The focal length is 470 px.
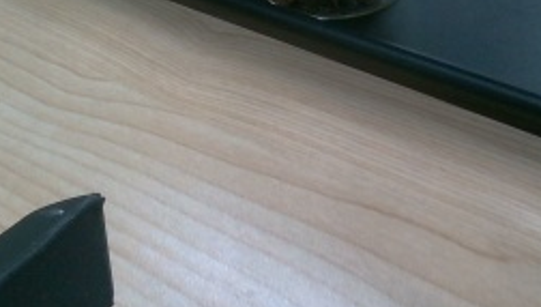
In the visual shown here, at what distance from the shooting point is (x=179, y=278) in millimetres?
127

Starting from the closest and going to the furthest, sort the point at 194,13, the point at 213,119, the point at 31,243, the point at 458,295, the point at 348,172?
the point at 31,243 < the point at 458,295 < the point at 348,172 < the point at 213,119 < the point at 194,13

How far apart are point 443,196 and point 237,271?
0.215 feet

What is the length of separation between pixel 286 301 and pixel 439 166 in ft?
0.216

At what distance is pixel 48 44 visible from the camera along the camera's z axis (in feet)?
0.692

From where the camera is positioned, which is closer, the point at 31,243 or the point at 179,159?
the point at 31,243

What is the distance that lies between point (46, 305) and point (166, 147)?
3.79 inches

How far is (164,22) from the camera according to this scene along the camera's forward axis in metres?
0.216

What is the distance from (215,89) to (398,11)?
0.079 metres

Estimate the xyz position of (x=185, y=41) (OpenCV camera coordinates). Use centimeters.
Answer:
(-3.6, -4.7, 20.4)

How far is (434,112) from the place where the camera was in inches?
6.43

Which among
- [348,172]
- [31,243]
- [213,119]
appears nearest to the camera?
[31,243]

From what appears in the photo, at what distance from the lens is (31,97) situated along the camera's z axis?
0.611 ft

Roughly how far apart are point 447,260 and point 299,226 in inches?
1.67

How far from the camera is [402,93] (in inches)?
6.76

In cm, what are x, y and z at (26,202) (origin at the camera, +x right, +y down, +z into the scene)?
(-7.6, 1.6, 15.0)

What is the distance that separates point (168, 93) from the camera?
0.181 m

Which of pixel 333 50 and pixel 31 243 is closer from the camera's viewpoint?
pixel 31 243

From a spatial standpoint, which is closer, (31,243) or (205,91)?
(31,243)

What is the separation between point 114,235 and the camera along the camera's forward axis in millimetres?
139

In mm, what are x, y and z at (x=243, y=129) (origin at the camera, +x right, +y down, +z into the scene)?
(-9, -8, 165)

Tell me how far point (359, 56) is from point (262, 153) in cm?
5.2

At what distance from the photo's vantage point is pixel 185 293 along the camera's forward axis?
12.4 cm
